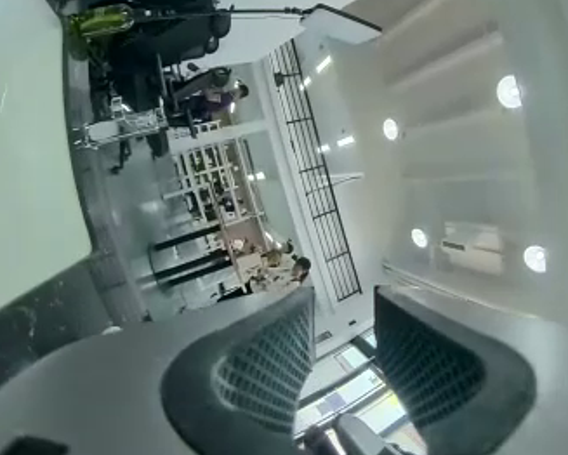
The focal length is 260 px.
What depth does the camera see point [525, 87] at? 93.0 centimetres
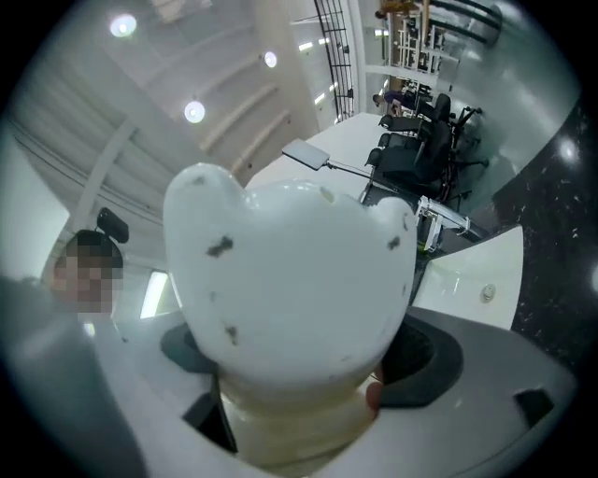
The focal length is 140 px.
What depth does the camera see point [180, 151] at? 95.7 centimetres
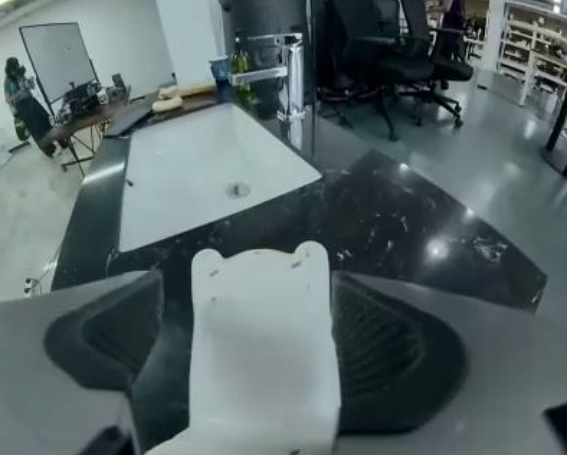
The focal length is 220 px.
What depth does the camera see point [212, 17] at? 78.5 centimetres
